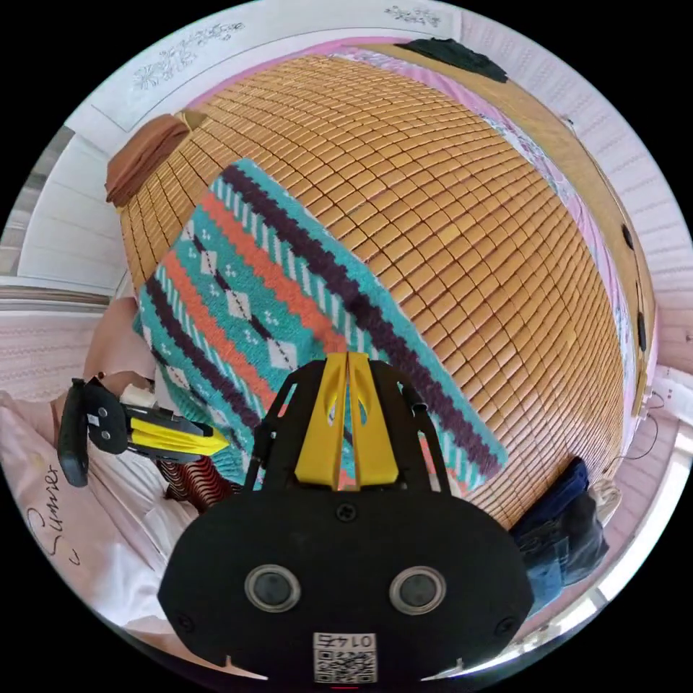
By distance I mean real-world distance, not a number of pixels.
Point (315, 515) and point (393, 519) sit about 2.1 centimetres from each other.
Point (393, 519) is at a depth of 4.2 centimetres.
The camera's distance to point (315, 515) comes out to 4.3 centimetres.
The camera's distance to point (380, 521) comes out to 4.2 centimetres.
